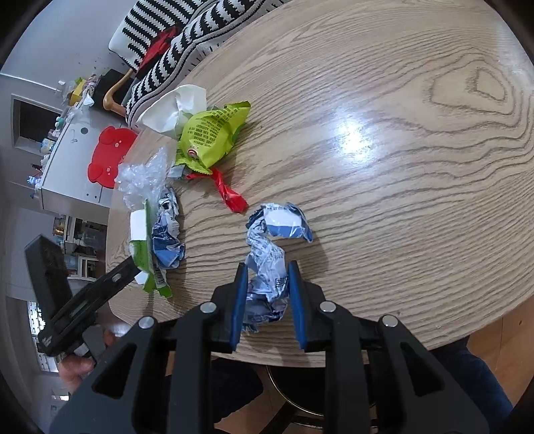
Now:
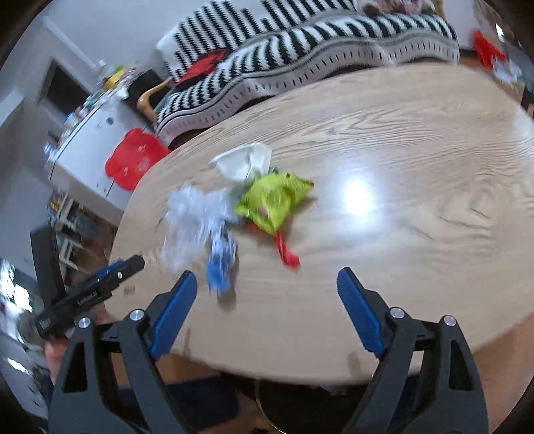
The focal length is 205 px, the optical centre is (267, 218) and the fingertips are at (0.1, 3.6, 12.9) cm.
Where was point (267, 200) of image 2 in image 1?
[194, 139]
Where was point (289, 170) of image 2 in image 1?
[231, 103]
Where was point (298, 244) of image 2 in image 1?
[242, 179]
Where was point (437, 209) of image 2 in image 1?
[423, 92]
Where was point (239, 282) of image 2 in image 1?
[188, 249]
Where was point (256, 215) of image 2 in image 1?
[190, 160]
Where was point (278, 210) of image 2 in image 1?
[209, 147]
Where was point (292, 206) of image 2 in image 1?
[231, 137]
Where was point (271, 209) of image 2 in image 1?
[201, 148]
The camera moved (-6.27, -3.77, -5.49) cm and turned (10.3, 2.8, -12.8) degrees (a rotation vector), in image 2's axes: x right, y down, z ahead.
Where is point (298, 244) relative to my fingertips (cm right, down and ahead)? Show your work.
Same point in image 1: (242, 179)
Lens distortion: small
Corrected for the turn = (242, 179) rotated by (-10.3, -2.8, 12.8) degrees = (238, 210)
Shift in x = 238 - 298 = -60 px
Pixels from centre = 238 - 267 = -29 px
Depth = (focal length × move right - pixels from centre × move ahead) / shift = (205 × (-6.27) - (-29) × (-5.49)) / (-60) = (-1285.35 - 159.21) / (-60) = -1444.56 / (-60) = 24.1 cm
Right of the camera = (x - centre x) × depth / focal length = (298 - 267) × 24.1 / 205 = 3.6 cm
Down from the camera = (y - centre y) × depth / focal length = (244 - 218) × 24.1 / 205 = 3.1 cm
From the fingertips = (right, down, depth) - fingertips = (3.6, 3.1, 24.1) - (0.1, 3.6, 12.9) = (3.5, -0.5, 11.2) cm
Is that point where the fingertips would close? no
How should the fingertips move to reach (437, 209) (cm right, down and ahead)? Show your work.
Same point in image 1: (423, 92)
Lens distortion: too large to triangulate
Estimated depth ≈ 17.2 cm
Right of the camera ≈ 19.2 cm
Down from the camera ≈ -1.1 cm
From the fingertips = (right, down, depth) - fingertips = (19.2, -1.1, 17.2) - (0.1, 3.6, 12.9) = (19.1, -4.7, 4.3) cm
Is that point where the fingertips would close? no
